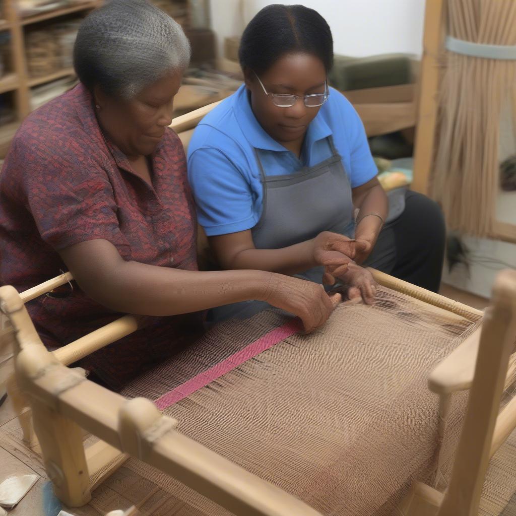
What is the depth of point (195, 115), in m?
1.859
